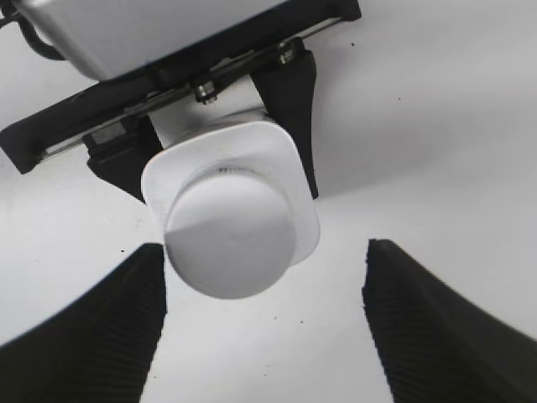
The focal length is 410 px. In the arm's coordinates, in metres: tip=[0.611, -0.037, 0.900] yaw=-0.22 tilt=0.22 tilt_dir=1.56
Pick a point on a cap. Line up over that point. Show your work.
Cap: at (232, 240)
Where the gripper would land: (266, 270)
Offset right in the image ≈ -0.010 m
Offset up in the image ≈ 0.009 m
Image right, in the arm's axes = (cos(yaw), sin(yaw)) = (cos(-0.22), sin(-0.22)) = (0.976, -0.218)
Image up, in the arm's axes = (-sin(yaw), cos(yaw)) = (0.218, 0.976)
Move = offset right · image right + offset up · image up = -0.010 · (0.976, -0.218) + 0.009 · (0.218, 0.976) = (-0.008, 0.011) m
New position = tip + move = (0.611, -0.037) + (-0.008, 0.011) = (0.603, -0.026) m
Length of the move = √((-0.008)² + 0.011²) = 0.014 m
Lined up before the move (within 0.02 m)? 0.014 < 0.02, so yes
